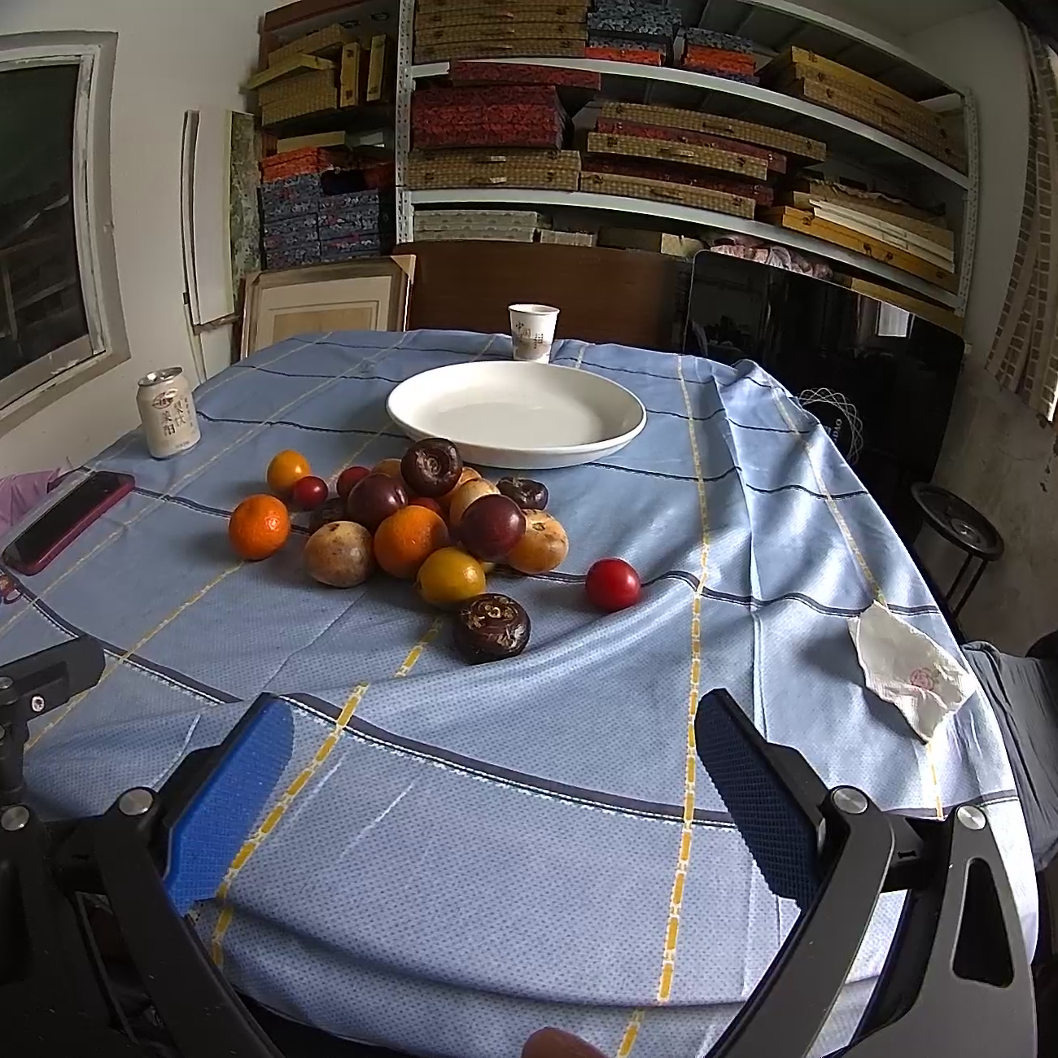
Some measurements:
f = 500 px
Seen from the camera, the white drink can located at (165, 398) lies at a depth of 42.3 cm.
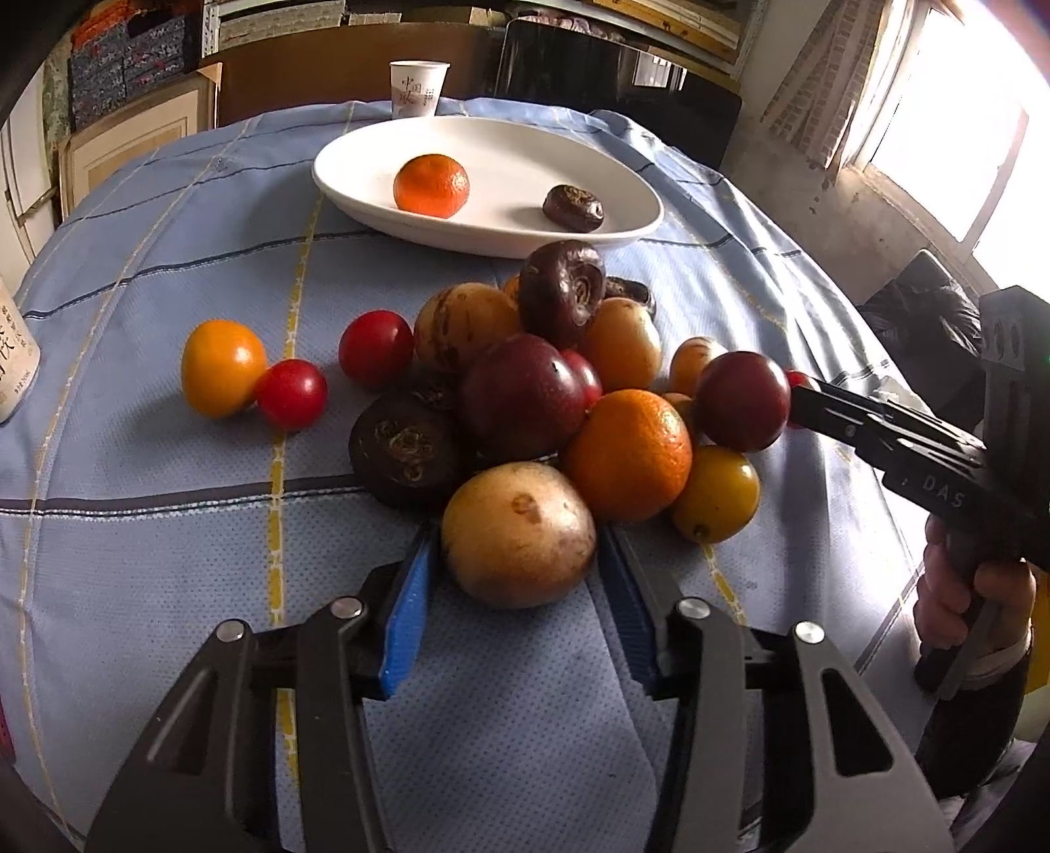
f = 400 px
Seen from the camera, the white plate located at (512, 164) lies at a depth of 31.2 cm.
